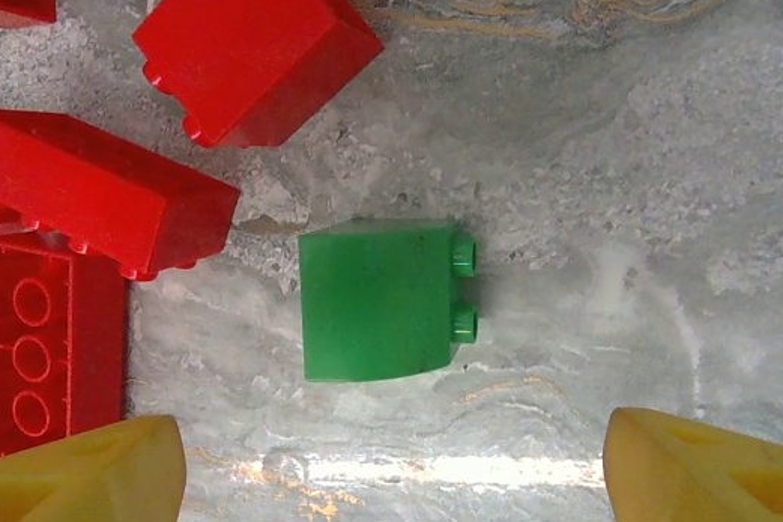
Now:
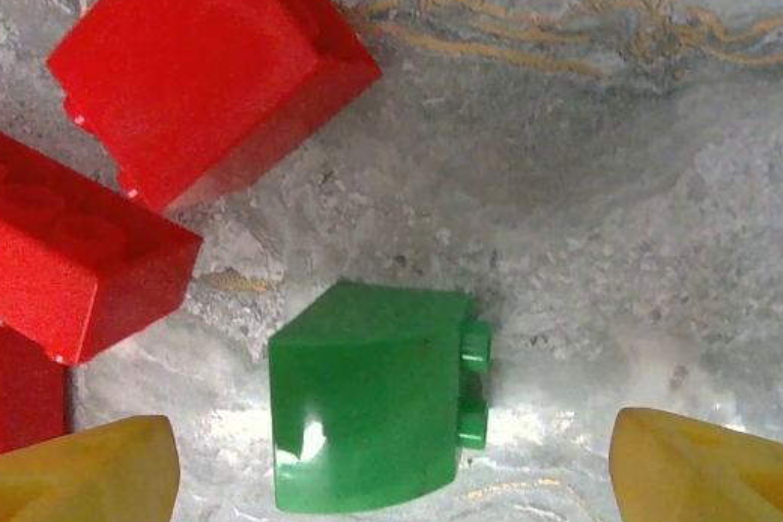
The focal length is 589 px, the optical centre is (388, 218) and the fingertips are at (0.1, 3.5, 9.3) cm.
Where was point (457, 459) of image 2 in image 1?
[452, 349]
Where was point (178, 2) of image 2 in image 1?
out of view
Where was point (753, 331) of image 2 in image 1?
[685, 233]
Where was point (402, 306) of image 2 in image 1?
[403, 225]
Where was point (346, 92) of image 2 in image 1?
[357, 58]
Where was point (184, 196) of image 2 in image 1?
[234, 132]
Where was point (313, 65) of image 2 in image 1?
[333, 23]
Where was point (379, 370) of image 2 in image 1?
[385, 262]
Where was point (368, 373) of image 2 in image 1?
[377, 263]
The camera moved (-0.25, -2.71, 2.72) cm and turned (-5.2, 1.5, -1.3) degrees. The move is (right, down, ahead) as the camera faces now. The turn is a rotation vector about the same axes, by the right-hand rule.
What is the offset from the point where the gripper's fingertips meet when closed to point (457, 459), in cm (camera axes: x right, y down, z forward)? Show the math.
Match in image 1: (452, 349)
Lens distortion: small
With the camera's turn undone = (452, 349) rotated by (5.2, -1.5, 1.3) degrees = (433, 295)
Parallax in y = 295 − 459 = -164 px
Pixels from centre = 295 − 218 = 77 px
Depth = (focal length × move down − pixels from centre × move ahead) ÷ parallax = (589 × (-2.71) − 77 × 2.72) ÷ (-164) = (-1596.19 − 209.44) ÷ (-164) = -1805.63 ÷ (-164) = 11.0 cm
Right of the camera = (x − centre x) × depth ÷ focal length = (457 − 388) × 11.0 ÷ 589 = 1.3 cm
Down from the camera = (y − centre y) × depth ÷ focal length = (459 − 218) × 11.0 ÷ 589 = 4.5 cm
Offset = (right, down, depth) − fingertips = (1.3, 4.5, 11.0) − (0.1, 3.5, 9.3) = (1.2, 1.0, 1.7) cm
Between the fingers? maybe
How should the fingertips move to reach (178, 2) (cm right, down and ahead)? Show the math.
Match in image 1: out of view, so can't triangulate
Depth ≈ 8.6 cm
Right of the camera = (x − centre x) × depth ÷ focal length = (178 − 388) × 8.6 ÷ 589 = -3.1 cm
Down from the camera = (y − centre y) × depth ÷ focal length = (2 − 218) × 8.6 ÷ 589 = -3.2 cm
Offset = (right, down, depth) − fingertips = (-3.1, -3.2, 8.6) − (0.1, 3.5, 9.3) = (-3.2, -6.7, -0.7) cm
Between the fingers? no
